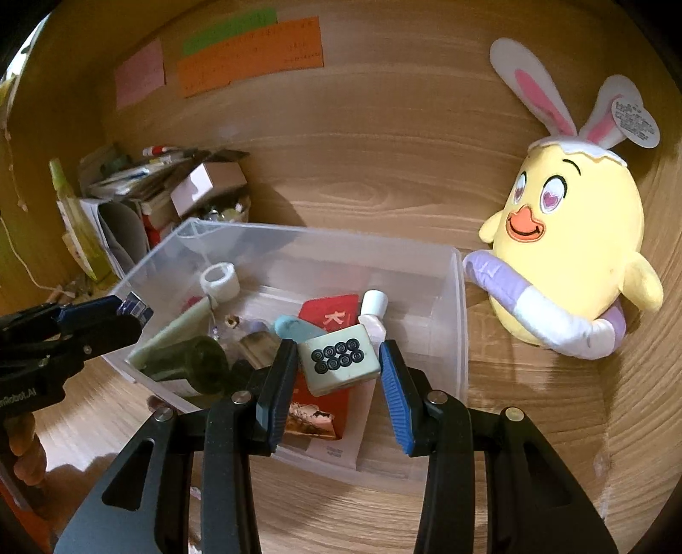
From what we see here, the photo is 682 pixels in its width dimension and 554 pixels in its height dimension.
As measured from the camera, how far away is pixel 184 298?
0.24 metres

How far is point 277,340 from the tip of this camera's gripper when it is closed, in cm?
6.5

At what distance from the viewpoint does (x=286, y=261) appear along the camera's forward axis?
23.2 cm

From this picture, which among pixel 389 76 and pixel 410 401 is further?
pixel 389 76

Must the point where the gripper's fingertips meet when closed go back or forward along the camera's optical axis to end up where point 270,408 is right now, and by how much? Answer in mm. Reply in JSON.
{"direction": "back", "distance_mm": 55}

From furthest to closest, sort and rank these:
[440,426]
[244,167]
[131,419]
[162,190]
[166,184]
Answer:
[244,167]
[162,190]
[166,184]
[131,419]
[440,426]

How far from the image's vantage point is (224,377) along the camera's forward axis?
0.517 ft

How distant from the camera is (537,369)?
171 mm

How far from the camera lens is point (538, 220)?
13.9 centimetres

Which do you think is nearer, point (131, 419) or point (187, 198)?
point (131, 419)

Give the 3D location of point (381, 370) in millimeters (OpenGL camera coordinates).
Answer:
(20, -38, -109)

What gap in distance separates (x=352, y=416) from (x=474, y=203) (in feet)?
0.81

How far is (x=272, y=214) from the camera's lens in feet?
1.12

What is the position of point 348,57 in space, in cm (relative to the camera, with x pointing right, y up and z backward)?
(1.2, 22.4, -19.0)

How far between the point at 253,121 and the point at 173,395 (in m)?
0.29

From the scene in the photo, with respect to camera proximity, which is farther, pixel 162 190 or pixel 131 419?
pixel 162 190

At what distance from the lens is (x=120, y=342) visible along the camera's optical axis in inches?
4.30

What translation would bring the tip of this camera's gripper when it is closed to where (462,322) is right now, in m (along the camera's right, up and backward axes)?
(0.067, 0.015, -0.001)

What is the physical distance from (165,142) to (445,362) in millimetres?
451

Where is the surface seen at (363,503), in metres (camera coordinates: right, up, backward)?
(0.017, -0.135, -0.118)

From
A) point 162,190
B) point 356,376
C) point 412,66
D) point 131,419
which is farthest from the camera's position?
point 162,190

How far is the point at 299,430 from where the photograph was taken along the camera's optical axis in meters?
0.13

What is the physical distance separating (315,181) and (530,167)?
232 mm

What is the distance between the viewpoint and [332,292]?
0.792 ft

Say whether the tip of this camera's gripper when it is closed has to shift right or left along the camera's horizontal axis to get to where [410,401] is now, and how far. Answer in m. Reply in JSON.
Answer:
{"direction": "right", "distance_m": 0.023}

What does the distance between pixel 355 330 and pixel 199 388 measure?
0.10m
